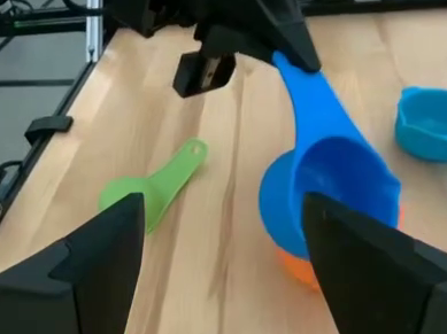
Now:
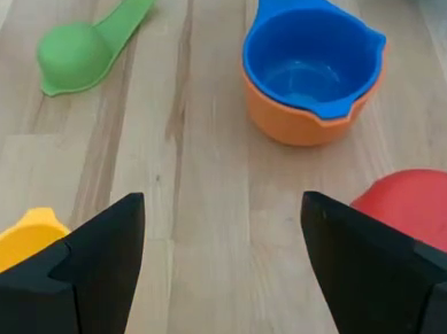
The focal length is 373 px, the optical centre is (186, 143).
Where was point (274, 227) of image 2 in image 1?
out of view
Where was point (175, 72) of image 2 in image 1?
[219, 229]
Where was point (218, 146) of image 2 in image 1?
[259, 309]
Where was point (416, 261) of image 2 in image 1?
on the gripper
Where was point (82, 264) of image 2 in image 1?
on the gripper
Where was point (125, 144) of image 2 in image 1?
[171, 297]
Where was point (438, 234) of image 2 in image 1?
out of view
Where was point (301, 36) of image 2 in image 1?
hidden
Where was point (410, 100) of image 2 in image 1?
hidden
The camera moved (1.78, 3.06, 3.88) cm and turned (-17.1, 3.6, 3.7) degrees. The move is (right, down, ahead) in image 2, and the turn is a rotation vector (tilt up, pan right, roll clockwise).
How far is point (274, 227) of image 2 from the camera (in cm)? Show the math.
In image 1: out of view, so can't triangulate
Estimated depth ≈ 22.3 cm
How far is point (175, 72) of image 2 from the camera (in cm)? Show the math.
In image 1: (219, 229)
Lens distortion: small
Without the rotation = (219, 229) rotated by (17.1, -3.6, -3.7) degrees = (197, 115)
Disparity in y = 115 - 72 = 43 px
Pixels from centre = 115 - 143 = -28 px
Depth = (focal length × move down - pixels from centre × move ahead) / disparity = (373 × 3.06 - (-28) × 3.88) / 43 = (1141.38 - (-108.64)) / 43 = 1250.02 / 43 = 29.1 cm
